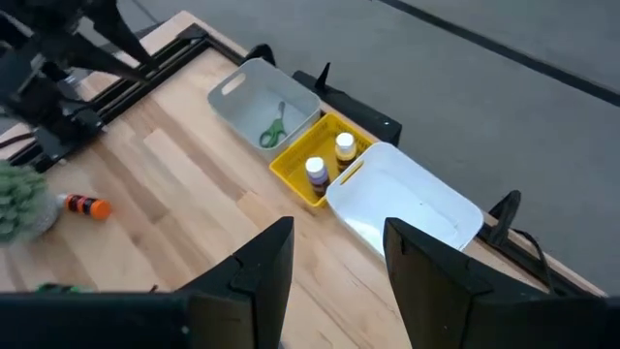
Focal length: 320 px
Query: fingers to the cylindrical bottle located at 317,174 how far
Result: The gap is 36.7 centimetres.
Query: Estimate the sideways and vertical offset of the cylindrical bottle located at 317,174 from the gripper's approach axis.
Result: The gripper should go 0.1 centimetres to the left and 10.9 centimetres down.
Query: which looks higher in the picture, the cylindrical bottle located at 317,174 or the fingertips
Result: The cylindrical bottle located at 317,174 is higher in the picture.
